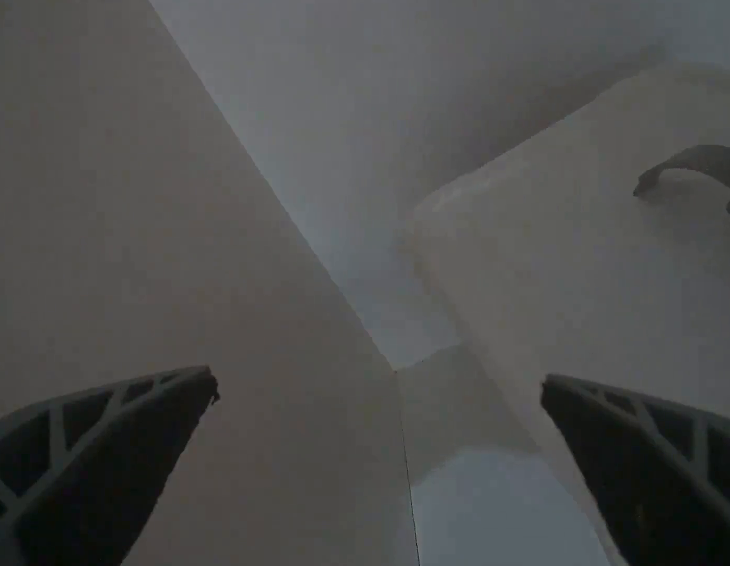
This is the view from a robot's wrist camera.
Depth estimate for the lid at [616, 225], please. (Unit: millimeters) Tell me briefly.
The lid at [616, 225] has a depth from the camera of 298 mm.

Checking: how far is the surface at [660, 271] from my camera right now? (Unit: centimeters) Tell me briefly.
Relative to the camera, the surface at [660, 271] sits at a depth of 26.1 cm.

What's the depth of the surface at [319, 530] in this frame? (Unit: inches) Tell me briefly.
The estimated depth of the surface at [319, 530] from the camera is 14.1 in.

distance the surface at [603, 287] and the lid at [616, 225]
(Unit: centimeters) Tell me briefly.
The 3D distance between the surface at [603, 287] and the lid at [616, 225] comes to 5.0 cm.

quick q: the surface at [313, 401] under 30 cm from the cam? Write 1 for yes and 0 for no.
0

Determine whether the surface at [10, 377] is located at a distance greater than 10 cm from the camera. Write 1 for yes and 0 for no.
1

